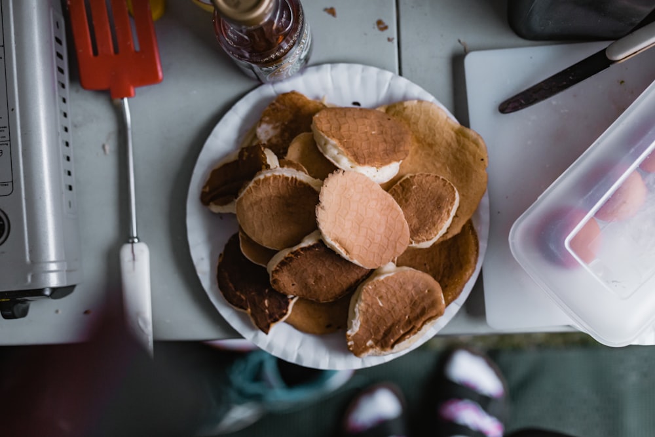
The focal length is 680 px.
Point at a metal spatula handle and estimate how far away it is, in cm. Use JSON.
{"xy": [135, 259], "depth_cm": 52.9}
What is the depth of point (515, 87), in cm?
52.7
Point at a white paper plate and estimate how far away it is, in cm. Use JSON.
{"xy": [223, 226], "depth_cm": 52.5}
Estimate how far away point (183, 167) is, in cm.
54.2
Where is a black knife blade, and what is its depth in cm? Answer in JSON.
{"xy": [557, 82], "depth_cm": 50.8}
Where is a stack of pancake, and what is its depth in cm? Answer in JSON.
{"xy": [350, 219], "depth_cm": 46.2}
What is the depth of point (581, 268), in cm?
48.8
